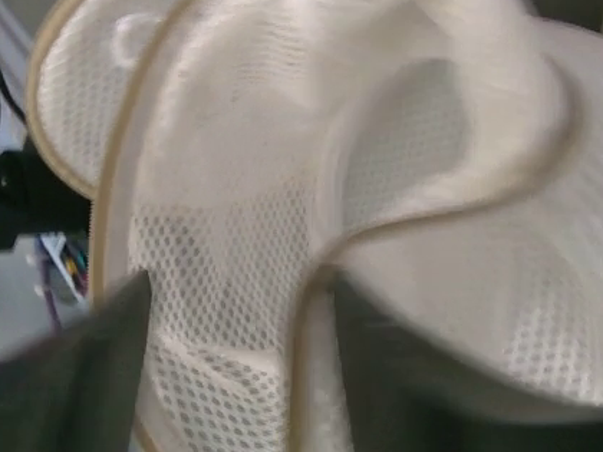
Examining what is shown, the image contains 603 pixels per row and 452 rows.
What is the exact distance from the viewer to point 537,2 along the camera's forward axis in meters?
0.228

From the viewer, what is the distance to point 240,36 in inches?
5.99

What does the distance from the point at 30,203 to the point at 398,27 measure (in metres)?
0.292

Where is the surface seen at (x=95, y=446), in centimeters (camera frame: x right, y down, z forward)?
(-3.1, 3.3, 8.2)

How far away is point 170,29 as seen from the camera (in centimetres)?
15.4

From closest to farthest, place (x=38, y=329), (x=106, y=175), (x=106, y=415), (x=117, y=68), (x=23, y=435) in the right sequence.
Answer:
(x=23, y=435) → (x=106, y=415) → (x=106, y=175) → (x=117, y=68) → (x=38, y=329)

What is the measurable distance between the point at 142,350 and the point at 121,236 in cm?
5.2

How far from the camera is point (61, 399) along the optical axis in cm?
6.9

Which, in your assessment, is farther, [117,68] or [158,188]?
[117,68]

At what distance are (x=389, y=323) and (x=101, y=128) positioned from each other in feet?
0.461

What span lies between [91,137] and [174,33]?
68mm

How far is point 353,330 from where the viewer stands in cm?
10.6

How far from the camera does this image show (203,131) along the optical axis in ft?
0.539

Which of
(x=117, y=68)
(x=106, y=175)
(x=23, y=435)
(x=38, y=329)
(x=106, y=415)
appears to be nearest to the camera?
(x=23, y=435)

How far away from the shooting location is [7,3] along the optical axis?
1.636 ft

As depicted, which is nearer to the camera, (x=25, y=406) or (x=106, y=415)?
(x=25, y=406)

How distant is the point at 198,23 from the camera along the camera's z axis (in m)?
0.151

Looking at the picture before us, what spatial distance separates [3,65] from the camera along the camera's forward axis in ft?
1.652

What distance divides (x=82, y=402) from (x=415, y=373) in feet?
0.154

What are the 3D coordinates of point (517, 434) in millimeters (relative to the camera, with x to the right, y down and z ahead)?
(16, 16, 45)

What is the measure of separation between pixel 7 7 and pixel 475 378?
56.2cm

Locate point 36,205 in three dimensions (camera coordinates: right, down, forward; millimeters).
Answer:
(-173, -13, 353)
